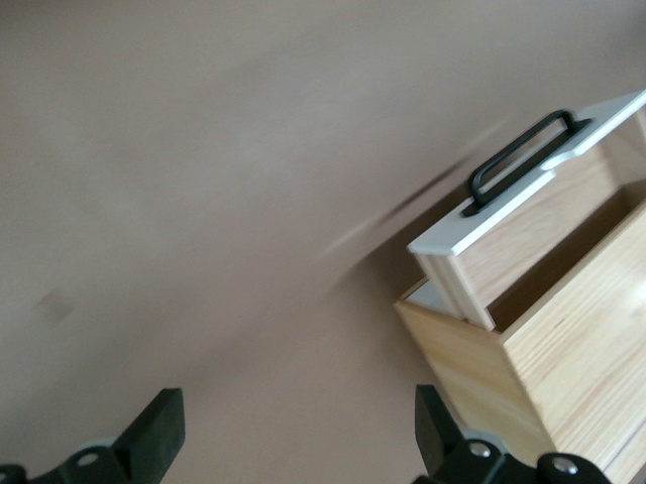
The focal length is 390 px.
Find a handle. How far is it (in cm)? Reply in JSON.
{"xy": [482, 197], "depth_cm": 40.0}
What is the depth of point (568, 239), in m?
0.49
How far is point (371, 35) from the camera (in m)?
0.51
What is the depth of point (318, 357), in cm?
51.8
